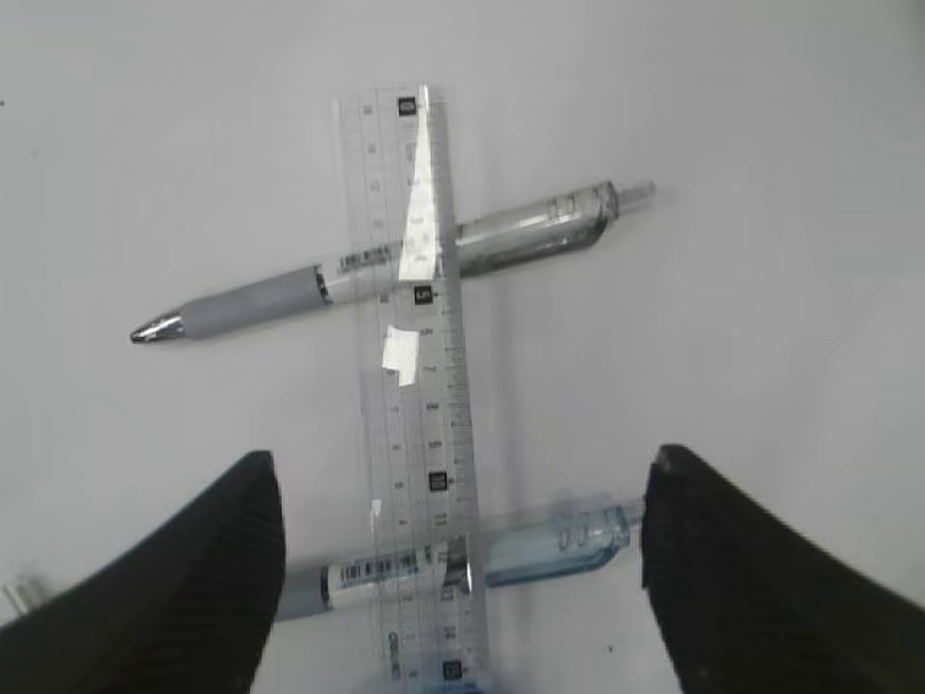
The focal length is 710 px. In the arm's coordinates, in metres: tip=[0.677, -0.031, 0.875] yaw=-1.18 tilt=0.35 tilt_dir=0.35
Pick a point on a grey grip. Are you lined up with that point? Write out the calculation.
Grey grip: pixel (294, 292)
Spot straight below the gripper: (448, 390)
Offset right in the picture ≈ -0.042 m
Offset up in the picture ≈ 0.027 m
Picture right, in the arm's axes = (cos(yaw), sin(yaw)) = (cos(-1.18), sin(-1.18)) = (0.381, -0.925)
Picture up, in the arm's axes = (-sin(yaw), cos(yaw)) = (0.925, 0.381)
Move = offset right · picture right + offset up · picture up = -0.042 · (0.381, -0.925) + 0.027 · (0.925, 0.381) = (0.009, 0.049) m
Target = tip + move = (0.677, -0.031) + (0.009, 0.049) = (0.686, 0.018) m
Distance to move = √(0.009² + 0.049²) = 0.050 m
Lined up (within 0.02 m)? 0.050 ≥ 0.02, so no
